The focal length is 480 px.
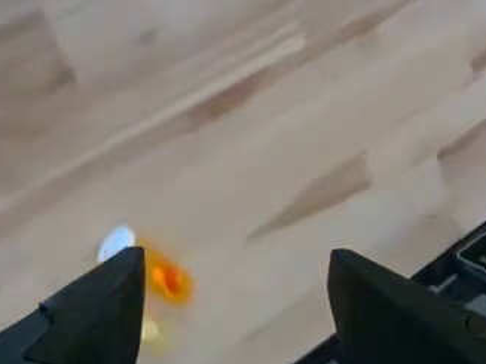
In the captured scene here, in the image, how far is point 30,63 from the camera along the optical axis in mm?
275

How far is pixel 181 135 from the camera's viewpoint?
0.33m

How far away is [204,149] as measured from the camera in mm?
336

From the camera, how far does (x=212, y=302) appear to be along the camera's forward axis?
36.8cm

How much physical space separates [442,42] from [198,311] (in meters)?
0.29

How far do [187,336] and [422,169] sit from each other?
0.799ft

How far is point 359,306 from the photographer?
0.09 meters

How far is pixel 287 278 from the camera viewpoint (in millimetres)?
392

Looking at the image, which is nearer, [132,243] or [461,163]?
[132,243]

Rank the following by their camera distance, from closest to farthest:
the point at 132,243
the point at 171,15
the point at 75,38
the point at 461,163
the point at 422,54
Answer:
the point at 75,38 < the point at 171,15 < the point at 132,243 < the point at 422,54 < the point at 461,163

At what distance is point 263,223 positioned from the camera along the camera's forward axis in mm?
370

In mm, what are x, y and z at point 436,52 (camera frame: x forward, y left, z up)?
(405, -156, 105)

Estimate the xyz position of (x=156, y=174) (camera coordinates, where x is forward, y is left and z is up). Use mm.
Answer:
(325, 59, 5)

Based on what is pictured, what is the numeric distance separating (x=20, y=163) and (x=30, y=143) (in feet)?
0.04

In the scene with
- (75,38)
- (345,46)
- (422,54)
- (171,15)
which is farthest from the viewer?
(422,54)

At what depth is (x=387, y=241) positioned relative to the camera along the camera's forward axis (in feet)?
1.41

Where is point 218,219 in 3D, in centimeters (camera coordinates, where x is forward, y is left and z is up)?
(35.3, 1.9, -2.7)

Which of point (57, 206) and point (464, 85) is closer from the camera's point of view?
point (57, 206)

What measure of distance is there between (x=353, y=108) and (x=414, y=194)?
10.4 centimetres

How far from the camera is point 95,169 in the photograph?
306 millimetres

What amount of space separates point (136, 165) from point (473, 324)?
267 millimetres

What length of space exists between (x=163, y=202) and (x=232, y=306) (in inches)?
4.13
